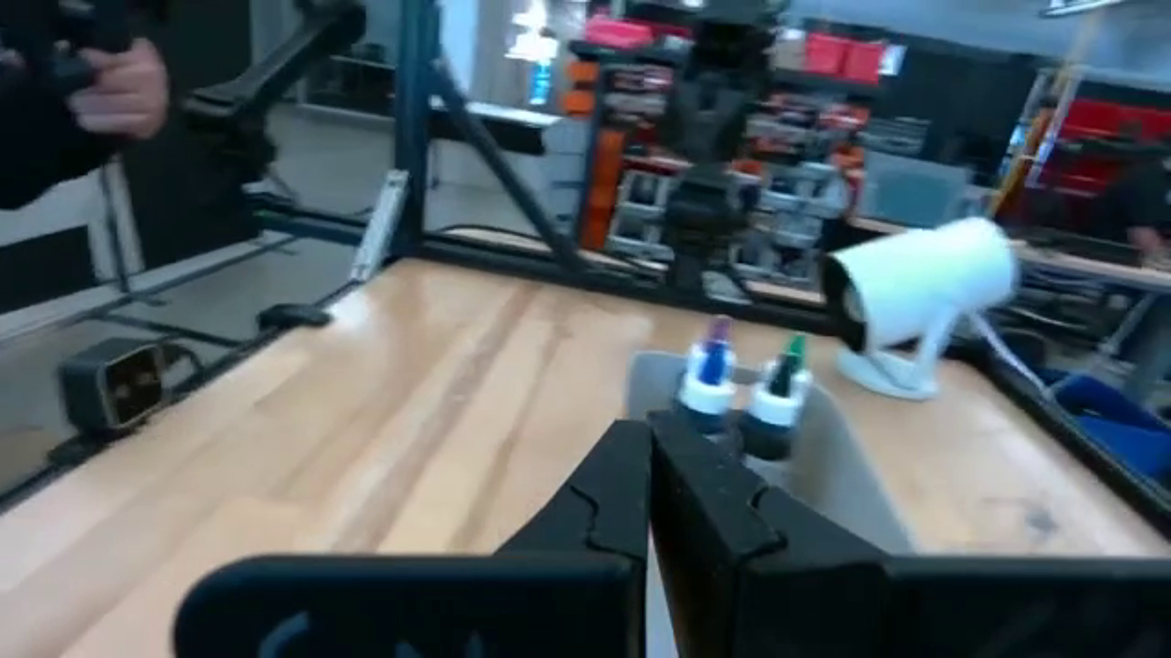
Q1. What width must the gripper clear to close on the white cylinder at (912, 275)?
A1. 8.7 cm

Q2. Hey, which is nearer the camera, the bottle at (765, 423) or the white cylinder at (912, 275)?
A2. the bottle

